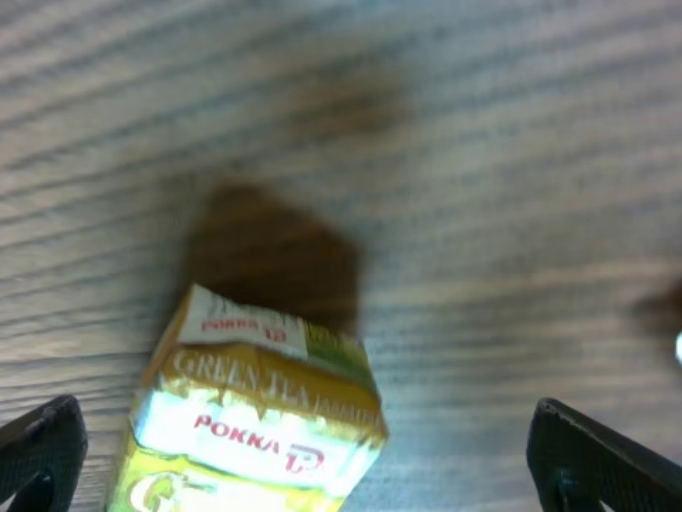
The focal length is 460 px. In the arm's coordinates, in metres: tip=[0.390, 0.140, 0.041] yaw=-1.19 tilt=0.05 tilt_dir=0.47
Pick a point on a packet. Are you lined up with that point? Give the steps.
Packet: at (259, 431)
Going straight down, the gripper lands at: (303, 412)
Offset right in the picture ≈ -0.009 m
Offset up in the picture ≈ -0.004 m
Picture right, in the arm's axes = (cos(yaw), sin(yaw)) = (cos(-1.19), sin(-1.19)) = (0.372, -0.928)
Picture up, in the arm's axes = (-sin(yaw), cos(yaw)) = (0.928, 0.372)
Move = offset right × picture right + offset up × picture up = -0.009 × (0.372, -0.928) + (-0.004) × (0.928, 0.372) = (-0.007, 0.007) m
Goal = tip + move = (0.390, 0.140) + (-0.007, 0.007) = (0.383, 0.147) m
Distance to move = √((-0.007)² + 0.007²) = 0.010 m
Lined up (within 0.02 m)? 0.010 < 0.02, so yes
